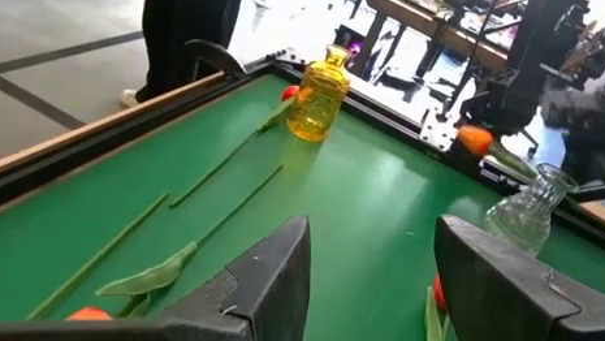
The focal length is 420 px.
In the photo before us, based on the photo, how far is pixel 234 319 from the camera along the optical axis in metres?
0.06

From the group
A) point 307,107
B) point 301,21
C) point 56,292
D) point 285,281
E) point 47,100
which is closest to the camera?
point 285,281

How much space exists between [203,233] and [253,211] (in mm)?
62

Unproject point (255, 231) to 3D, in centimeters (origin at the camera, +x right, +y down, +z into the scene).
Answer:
(-4.5, 5.9, 41.7)

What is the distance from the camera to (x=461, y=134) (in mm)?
667

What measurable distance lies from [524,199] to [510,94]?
193 millimetres

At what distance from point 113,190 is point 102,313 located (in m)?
0.15

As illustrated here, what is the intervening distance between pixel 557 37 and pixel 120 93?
194.7 centimetres

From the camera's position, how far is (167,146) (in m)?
0.47

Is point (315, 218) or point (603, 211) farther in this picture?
point (603, 211)

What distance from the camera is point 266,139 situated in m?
0.55

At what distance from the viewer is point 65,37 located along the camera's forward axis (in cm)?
230.2

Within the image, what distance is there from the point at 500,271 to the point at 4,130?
1914 millimetres

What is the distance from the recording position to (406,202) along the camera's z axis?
547 millimetres

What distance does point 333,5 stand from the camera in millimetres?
3816

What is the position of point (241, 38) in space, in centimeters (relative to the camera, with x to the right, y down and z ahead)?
(-43.7, -95.7, 307.8)

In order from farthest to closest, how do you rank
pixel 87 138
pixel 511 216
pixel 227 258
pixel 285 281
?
pixel 511 216 → pixel 87 138 → pixel 227 258 → pixel 285 281

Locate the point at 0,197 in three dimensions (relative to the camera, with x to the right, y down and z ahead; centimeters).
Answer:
(-23.4, 2.1, 34.4)

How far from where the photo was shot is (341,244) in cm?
44.2

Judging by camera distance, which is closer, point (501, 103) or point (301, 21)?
point (501, 103)

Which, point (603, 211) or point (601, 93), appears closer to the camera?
point (601, 93)

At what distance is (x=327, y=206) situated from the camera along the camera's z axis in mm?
485

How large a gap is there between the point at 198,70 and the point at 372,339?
463 mm
